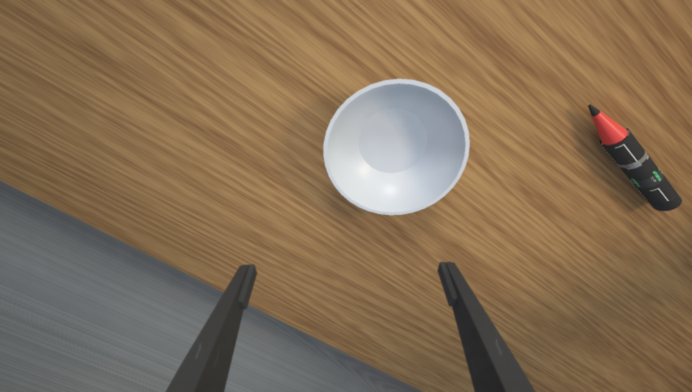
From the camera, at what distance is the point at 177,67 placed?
0.24 meters

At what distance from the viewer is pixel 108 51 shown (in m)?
0.24

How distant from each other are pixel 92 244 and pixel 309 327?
0.44 m

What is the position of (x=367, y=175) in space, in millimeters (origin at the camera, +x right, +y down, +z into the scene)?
(20, -19, 264)

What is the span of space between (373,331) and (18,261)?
22.06 inches

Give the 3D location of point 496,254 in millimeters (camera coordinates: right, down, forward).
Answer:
(163, 63, 309)

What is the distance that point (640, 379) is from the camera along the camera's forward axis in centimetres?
39.6

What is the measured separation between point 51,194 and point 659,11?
571 millimetres

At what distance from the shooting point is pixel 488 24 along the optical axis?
0.674 feet

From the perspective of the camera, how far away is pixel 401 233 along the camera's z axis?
0.31 metres

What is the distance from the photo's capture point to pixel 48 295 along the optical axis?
0.44 m

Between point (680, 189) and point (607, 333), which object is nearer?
point (680, 189)

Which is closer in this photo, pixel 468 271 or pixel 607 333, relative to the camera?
pixel 468 271

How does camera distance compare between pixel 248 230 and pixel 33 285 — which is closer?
pixel 248 230

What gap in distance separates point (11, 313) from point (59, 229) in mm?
155

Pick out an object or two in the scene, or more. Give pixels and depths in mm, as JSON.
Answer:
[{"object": "bowl", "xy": [396, 146], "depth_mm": 253}, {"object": "marker", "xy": [635, 162], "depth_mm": 228}]

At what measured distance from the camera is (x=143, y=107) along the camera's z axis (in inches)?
10.20

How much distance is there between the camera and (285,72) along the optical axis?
233 mm
